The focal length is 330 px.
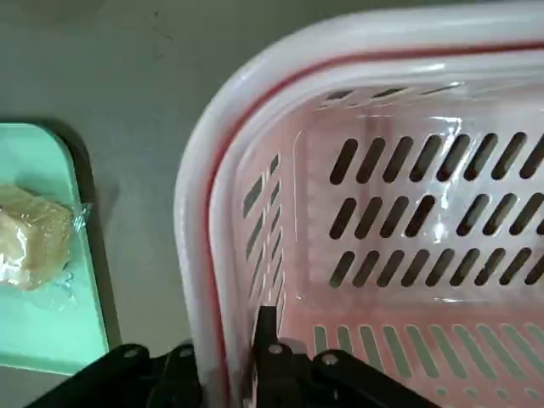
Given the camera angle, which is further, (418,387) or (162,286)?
(162,286)

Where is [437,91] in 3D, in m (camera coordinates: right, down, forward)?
(0.093, -0.065, 0.186)

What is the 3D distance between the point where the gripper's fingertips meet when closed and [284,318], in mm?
95

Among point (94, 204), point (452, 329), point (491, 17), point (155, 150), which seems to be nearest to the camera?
point (491, 17)

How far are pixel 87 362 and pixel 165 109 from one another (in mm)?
292

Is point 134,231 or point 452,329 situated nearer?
point 452,329

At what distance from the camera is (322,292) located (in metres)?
0.271

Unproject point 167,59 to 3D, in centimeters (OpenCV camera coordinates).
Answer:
(-8.0, -11.1, 24.8)

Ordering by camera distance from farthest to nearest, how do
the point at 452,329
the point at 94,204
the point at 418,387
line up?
the point at 94,204, the point at 452,329, the point at 418,387

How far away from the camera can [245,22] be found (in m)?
0.231

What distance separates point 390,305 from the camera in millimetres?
263

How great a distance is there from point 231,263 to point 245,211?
40mm

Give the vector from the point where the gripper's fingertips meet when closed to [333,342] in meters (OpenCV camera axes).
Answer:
(0.052, 0.043, 0.079)

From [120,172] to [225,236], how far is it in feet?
0.762

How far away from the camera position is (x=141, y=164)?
27.8 cm

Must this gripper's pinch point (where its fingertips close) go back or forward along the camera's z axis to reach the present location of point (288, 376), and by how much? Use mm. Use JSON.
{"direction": "back", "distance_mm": 63}

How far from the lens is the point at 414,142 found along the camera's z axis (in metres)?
0.228

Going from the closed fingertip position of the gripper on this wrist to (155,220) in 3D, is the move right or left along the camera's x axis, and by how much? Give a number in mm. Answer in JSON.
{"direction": "left", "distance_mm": 96}

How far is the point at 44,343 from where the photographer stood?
361mm

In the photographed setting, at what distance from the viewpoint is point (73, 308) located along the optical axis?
338mm

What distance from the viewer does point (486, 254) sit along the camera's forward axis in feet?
0.817

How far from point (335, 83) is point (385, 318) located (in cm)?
22.2

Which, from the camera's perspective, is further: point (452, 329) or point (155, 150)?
point (155, 150)

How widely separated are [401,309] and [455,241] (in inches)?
2.64

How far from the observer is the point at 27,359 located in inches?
14.68

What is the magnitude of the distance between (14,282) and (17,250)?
1.30 inches

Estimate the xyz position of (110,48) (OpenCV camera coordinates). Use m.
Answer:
(-0.126, -0.122, 0.253)
